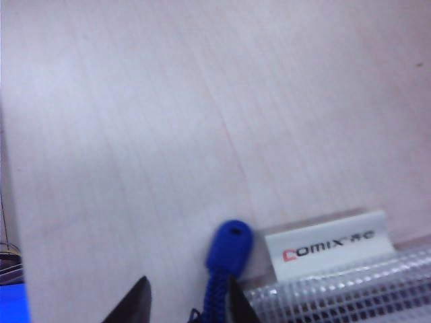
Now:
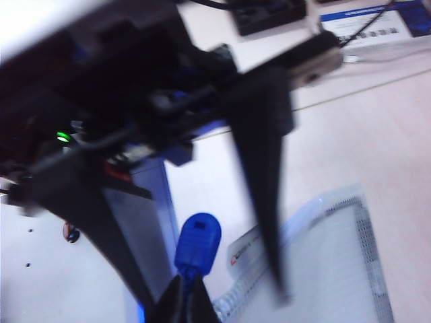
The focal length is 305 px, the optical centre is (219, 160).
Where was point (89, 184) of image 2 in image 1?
moved
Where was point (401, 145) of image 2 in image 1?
out of view
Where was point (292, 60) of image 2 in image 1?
moved
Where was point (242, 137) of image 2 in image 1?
moved
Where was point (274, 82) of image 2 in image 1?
moved
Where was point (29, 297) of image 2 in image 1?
out of view
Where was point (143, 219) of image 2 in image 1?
moved
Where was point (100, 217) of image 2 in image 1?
moved
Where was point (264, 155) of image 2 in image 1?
moved
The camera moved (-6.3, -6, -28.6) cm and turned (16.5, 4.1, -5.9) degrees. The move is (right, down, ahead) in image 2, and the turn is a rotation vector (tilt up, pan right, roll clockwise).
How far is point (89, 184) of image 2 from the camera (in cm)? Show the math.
In image 1: it moved, so can't triangulate
Depth by eye: about 12.6 cm
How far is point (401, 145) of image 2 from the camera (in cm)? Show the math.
In image 1: out of view, so can't triangulate
Depth by eye: about 44.6 cm
